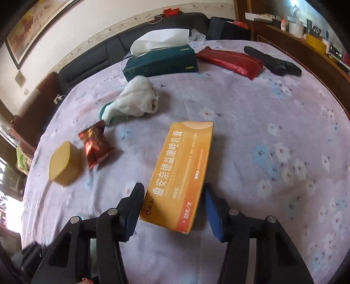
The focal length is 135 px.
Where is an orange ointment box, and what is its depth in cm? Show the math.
Pixel: (181, 175)
Edges: (155, 166), (205, 179)
Size in pixels = sqrt((205 - 155)^2 + (179 - 166)^2) = 52 px
Physical size ≈ 4.6 cm
Depth = focal length * physical size / size in pixels = 135 * 4.6 / 52 = 11.9 cm
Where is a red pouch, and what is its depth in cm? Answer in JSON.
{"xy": [231, 61], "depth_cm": 21.6}
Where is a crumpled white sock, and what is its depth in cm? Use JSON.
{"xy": [138, 100], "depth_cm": 16.9}
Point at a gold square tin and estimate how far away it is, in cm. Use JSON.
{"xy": [65, 163], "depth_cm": 15.4}
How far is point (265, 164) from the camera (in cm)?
12.2
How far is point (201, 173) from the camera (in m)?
0.111
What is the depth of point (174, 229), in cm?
9.2
